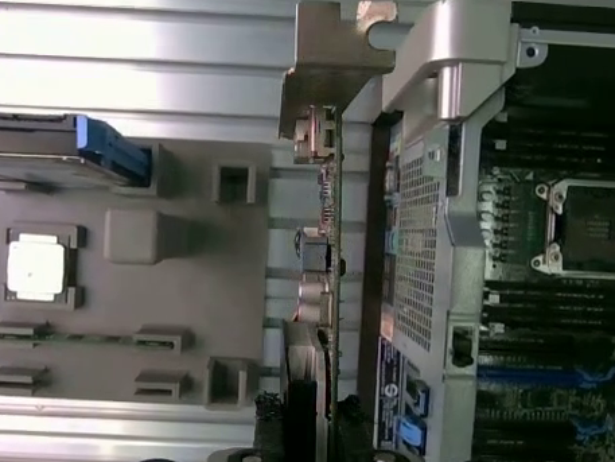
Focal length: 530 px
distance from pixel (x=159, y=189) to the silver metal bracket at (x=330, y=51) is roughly 28 cm
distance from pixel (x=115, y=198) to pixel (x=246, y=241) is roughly 11 cm
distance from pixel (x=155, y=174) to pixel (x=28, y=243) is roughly 12 cm
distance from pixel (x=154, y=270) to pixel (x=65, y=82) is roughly 16 cm
